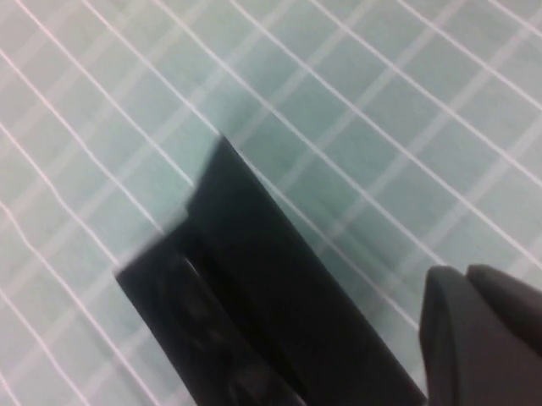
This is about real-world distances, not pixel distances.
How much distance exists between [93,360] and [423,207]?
25.5cm

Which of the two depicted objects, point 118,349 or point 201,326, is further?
point 118,349

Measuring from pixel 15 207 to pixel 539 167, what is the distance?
0.38 m

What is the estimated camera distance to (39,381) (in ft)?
1.22

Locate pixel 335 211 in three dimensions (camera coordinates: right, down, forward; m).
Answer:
(0.047, -0.001, 0.361)

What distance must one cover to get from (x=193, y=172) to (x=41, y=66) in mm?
161

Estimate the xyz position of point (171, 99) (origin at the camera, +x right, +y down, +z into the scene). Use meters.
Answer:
(-0.076, -0.089, 0.400)

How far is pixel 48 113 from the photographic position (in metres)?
0.41

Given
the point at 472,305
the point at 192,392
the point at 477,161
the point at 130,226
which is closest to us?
the point at 472,305

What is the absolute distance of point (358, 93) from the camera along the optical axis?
1.233 ft

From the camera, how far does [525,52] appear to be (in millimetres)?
361

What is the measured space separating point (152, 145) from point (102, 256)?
3.60 inches

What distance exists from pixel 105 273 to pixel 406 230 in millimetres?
219

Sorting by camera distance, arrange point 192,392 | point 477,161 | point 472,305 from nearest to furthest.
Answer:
point 472,305 → point 192,392 → point 477,161

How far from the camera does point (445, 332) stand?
105 mm

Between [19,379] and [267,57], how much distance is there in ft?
0.98

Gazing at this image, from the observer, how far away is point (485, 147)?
0.35m

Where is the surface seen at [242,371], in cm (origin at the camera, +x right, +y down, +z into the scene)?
(-1.6, 9.6, 31.2)

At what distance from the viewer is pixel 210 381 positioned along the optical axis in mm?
313

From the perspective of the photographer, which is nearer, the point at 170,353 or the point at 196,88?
the point at 170,353

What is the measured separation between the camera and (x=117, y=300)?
0.38m

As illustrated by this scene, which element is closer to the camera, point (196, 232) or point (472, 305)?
point (472, 305)

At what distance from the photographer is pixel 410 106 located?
1.205 ft
